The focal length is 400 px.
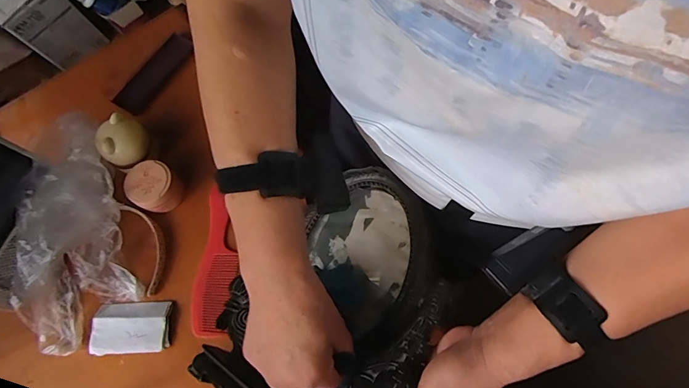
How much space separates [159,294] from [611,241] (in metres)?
0.517

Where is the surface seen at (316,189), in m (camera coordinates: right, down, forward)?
(-0.024, -0.004, 0.338)

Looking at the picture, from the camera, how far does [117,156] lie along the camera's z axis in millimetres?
552

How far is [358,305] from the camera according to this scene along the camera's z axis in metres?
0.450

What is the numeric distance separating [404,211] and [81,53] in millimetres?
849

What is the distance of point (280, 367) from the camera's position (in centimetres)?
32.5

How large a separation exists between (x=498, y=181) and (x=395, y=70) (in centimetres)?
10.5

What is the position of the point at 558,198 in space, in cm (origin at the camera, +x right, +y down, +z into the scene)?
(13.3, 0.2, 24.4)

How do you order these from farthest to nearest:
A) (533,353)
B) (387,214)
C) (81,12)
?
(81,12)
(387,214)
(533,353)

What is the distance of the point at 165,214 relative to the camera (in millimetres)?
569

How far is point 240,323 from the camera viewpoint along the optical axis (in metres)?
0.479

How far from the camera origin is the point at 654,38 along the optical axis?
135 millimetres

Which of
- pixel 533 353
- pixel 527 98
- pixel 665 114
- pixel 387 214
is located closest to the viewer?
pixel 665 114

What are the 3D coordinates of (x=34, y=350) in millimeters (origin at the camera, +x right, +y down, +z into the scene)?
(-395, 199, 518)

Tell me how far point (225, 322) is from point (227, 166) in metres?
0.254

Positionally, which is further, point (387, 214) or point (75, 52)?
point (75, 52)

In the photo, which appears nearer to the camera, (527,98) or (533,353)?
(527,98)

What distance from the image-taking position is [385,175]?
46.1 centimetres

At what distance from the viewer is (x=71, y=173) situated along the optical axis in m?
0.513

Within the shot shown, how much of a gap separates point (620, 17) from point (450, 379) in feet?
0.918

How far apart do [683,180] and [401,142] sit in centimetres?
17.5

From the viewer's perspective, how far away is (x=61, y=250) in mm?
485

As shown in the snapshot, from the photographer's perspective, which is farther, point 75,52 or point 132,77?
point 75,52
